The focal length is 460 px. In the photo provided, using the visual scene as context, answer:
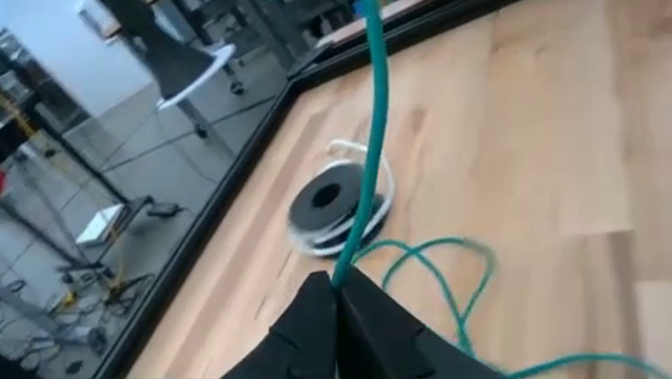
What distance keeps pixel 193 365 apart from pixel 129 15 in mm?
1657

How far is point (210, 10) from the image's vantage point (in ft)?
11.506

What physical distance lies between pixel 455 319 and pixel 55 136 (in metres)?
2.857

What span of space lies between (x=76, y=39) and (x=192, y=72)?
4.302 metres

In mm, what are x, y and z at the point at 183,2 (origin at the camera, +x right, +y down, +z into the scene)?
(-1144, -1405, 3439)

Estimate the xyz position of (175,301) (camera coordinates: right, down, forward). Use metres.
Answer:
(-0.151, 0.105, 0.420)

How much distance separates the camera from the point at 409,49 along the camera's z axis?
1.810 feet

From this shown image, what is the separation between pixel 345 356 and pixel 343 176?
0.269m

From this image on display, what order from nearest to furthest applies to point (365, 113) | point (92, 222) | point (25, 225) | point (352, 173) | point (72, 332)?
1. point (352, 173)
2. point (365, 113)
3. point (72, 332)
4. point (25, 225)
5. point (92, 222)

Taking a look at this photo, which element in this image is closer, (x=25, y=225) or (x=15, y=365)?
(x=15, y=365)

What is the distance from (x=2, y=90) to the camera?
2.186 meters

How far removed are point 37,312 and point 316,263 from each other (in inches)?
99.32

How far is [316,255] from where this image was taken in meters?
0.348

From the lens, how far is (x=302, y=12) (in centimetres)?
257.2

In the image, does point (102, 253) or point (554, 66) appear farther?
point (102, 253)

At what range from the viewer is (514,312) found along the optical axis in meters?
0.234

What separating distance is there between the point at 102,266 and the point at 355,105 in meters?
2.447

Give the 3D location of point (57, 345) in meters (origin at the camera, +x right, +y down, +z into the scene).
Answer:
(-1.428, 0.800, 2.219)

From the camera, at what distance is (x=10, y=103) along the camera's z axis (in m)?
2.193

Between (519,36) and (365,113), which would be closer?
(519,36)

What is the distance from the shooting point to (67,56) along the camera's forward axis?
16.791ft

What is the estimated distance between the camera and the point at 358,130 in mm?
471

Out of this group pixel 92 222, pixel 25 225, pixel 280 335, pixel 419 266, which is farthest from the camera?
pixel 92 222
